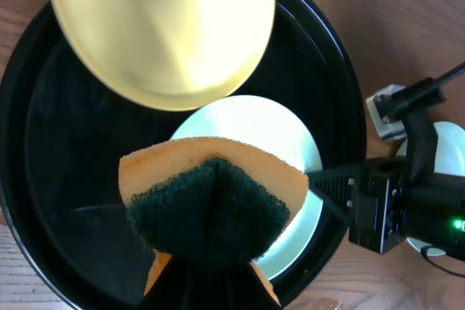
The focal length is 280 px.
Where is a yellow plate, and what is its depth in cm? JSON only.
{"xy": [166, 39], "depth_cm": 24.6}
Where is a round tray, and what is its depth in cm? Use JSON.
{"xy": [40, 171], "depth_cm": 22.8}
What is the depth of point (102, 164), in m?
0.246
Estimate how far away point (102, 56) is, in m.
0.225
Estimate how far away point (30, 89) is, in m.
0.221
